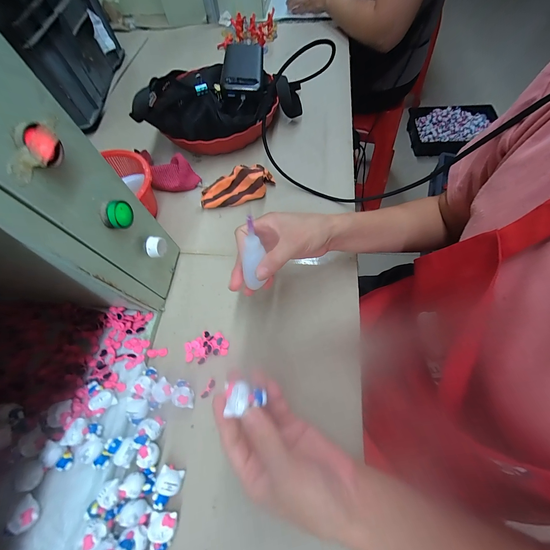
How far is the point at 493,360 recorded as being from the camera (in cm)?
19.1

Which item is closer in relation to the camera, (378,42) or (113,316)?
(113,316)

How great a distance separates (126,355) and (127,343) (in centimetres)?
1.5

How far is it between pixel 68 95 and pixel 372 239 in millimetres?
614

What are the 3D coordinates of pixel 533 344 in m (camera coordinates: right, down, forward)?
(0.172, 0.046, 0.168)

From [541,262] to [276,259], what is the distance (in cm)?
20.2

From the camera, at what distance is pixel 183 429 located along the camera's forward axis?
11.55 inches

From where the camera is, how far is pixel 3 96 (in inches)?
6.51

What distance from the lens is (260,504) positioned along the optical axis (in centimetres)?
19.2

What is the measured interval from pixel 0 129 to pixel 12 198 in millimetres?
42

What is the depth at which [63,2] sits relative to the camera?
472 mm

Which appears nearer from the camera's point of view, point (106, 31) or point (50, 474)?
point (50, 474)

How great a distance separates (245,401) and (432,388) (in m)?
0.246

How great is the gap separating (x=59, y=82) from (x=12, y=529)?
65.4 cm

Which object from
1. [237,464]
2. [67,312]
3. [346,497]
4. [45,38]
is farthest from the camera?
[45,38]

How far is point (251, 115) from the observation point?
1.472 ft

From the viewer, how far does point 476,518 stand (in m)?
0.221

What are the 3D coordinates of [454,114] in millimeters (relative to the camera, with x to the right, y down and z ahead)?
(984, -884, 1388)

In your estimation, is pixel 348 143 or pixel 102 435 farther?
pixel 348 143

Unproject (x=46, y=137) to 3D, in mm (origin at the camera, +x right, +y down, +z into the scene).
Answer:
(-167, -100, 184)

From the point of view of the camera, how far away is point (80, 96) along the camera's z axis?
512mm

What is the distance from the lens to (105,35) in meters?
0.590

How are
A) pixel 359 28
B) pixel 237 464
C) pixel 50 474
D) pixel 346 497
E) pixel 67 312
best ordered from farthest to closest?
pixel 359 28 → pixel 67 312 → pixel 50 474 → pixel 237 464 → pixel 346 497
